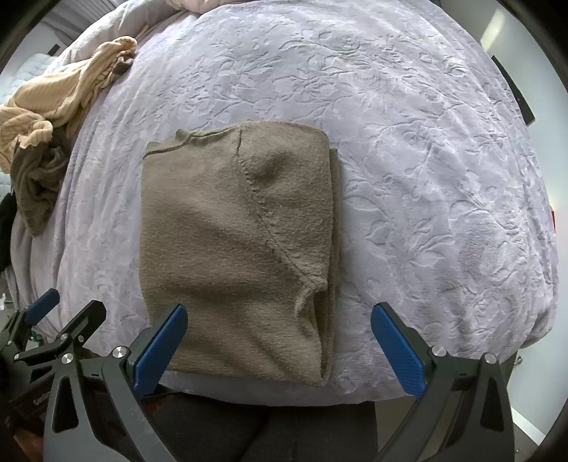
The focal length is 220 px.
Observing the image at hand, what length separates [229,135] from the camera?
219 mm

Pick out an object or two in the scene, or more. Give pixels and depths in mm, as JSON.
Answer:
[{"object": "folded taupe knit sweater", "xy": [234, 245], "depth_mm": 195}, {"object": "bed", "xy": [426, 160], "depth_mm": 199}]

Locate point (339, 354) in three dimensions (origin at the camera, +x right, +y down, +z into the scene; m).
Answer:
(0.063, 0.116, 0.201)

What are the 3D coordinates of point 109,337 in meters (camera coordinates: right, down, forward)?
(-0.292, 0.163, 0.265)

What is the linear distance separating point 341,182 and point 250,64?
9.54 inches

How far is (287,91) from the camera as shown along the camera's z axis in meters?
0.24

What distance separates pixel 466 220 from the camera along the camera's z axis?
0.576ft

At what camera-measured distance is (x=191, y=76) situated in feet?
0.91

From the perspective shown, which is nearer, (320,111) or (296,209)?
(296,209)

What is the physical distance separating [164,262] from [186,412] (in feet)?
0.81

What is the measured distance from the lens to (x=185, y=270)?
0.633 ft

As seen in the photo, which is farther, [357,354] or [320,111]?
[320,111]

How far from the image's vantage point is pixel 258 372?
18.8 cm

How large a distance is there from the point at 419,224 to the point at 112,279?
42.3 centimetres

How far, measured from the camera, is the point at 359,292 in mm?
199

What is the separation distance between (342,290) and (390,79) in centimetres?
29.2

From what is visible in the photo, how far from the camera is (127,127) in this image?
30.4cm
